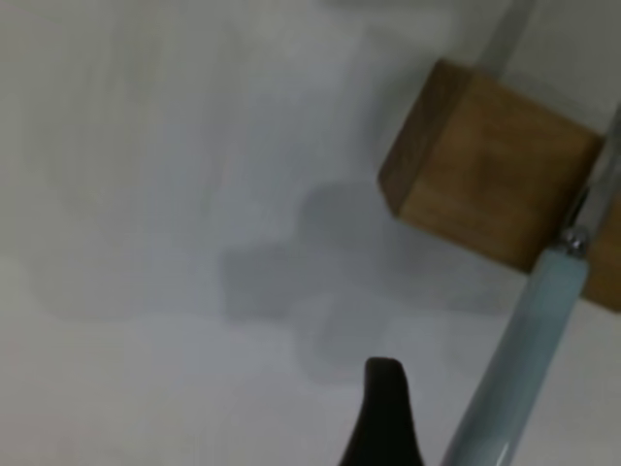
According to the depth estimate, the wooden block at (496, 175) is 123 mm from the camera.
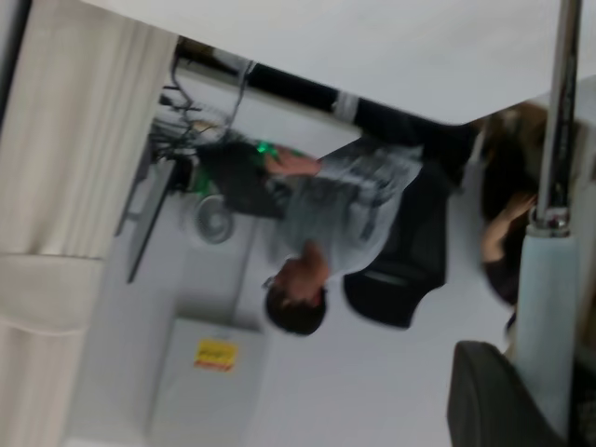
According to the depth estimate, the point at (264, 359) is 3397 mm from the camera.
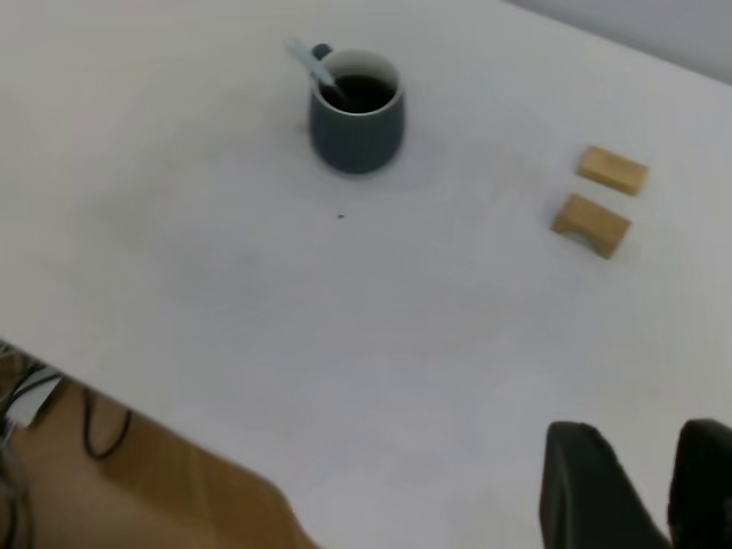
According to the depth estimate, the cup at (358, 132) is 616 mm from the camera.
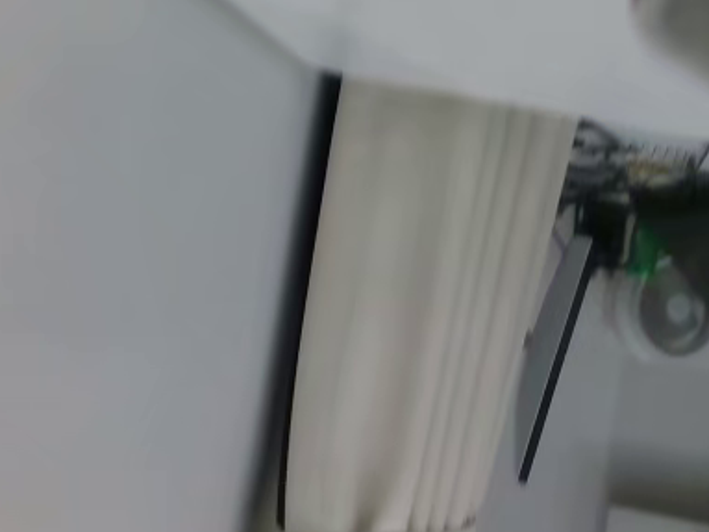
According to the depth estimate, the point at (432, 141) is 767 mm from the camera.
